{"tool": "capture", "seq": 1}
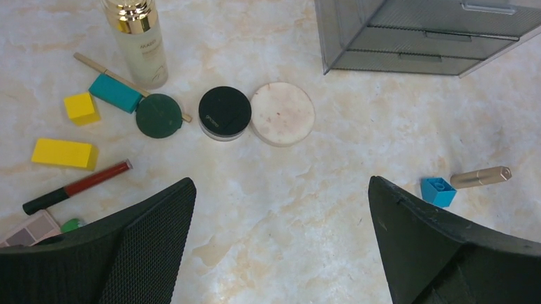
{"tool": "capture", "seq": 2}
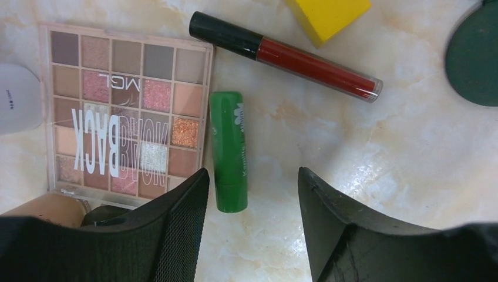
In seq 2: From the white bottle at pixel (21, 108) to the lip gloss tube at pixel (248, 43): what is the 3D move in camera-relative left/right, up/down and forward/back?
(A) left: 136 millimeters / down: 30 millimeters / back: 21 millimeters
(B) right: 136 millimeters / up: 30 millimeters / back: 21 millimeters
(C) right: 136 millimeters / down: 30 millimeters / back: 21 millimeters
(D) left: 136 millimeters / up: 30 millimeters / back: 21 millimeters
(B)
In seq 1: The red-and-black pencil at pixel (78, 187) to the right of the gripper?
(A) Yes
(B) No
(B)
